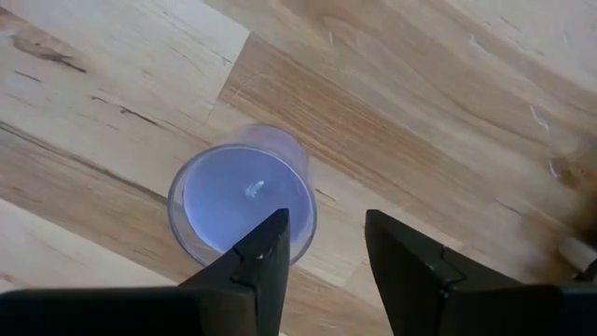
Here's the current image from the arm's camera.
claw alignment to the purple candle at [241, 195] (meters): left: 0.035, up: 0.005
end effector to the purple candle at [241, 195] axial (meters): 0.012
